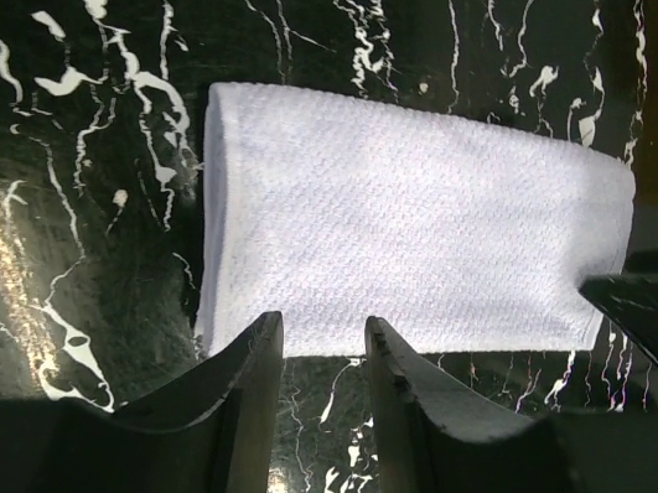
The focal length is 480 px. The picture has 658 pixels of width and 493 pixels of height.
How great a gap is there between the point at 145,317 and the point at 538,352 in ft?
0.827

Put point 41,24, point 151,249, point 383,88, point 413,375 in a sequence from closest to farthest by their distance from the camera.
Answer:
point 413,375 → point 41,24 → point 151,249 → point 383,88

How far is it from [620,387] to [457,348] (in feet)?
0.648

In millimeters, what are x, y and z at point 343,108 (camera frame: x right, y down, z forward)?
(6, -60, 211)

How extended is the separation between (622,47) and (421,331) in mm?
215

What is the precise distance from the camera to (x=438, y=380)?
91mm

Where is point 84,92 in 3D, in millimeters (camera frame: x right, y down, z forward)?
(-96, -61, 191)

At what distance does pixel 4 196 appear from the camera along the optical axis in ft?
0.614

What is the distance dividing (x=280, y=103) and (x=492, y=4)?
0.137m

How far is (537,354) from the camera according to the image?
0.323 meters

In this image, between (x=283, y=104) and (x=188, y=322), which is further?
(x=188, y=322)

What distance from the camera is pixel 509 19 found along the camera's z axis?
0.259 m

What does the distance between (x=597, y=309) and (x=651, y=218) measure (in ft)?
0.379

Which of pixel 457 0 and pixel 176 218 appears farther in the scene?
pixel 457 0

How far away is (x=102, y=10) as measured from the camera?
0.188 metres

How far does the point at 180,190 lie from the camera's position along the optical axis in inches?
8.36

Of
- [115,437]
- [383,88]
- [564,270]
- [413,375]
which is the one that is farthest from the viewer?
[564,270]

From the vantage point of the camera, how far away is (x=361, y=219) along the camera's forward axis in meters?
0.229

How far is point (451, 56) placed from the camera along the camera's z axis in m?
0.250

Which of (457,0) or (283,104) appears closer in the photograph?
(283,104)

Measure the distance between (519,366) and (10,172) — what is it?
304 mm

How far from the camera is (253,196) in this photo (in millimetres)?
198

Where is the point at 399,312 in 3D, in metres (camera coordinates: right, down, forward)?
(0.036, 0.034, 0.244)
